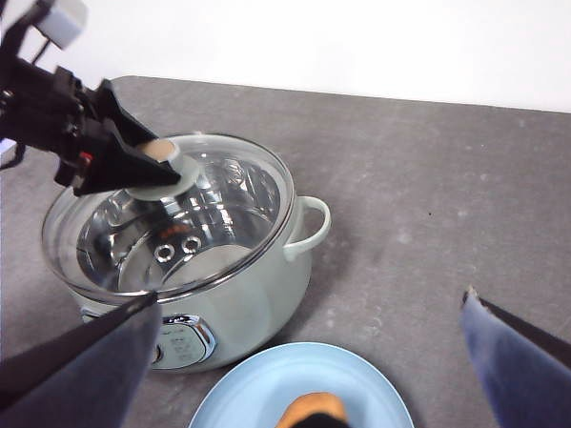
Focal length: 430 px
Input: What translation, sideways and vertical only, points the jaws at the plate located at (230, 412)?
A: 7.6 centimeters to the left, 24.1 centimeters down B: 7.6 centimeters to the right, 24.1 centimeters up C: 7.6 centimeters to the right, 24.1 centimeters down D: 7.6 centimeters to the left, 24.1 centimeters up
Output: A
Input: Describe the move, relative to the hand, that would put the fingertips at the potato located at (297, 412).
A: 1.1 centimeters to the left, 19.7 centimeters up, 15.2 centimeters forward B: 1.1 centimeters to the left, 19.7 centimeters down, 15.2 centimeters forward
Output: B
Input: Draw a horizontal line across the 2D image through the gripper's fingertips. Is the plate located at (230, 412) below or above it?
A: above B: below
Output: B
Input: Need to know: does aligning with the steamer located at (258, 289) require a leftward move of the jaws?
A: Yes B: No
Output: A
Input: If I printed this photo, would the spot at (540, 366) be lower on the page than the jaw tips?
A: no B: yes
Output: B
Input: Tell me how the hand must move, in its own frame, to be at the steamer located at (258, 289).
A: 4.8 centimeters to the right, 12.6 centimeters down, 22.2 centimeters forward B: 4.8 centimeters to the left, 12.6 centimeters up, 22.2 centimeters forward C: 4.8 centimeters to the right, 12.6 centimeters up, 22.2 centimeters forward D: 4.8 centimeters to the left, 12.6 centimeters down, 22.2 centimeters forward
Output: D
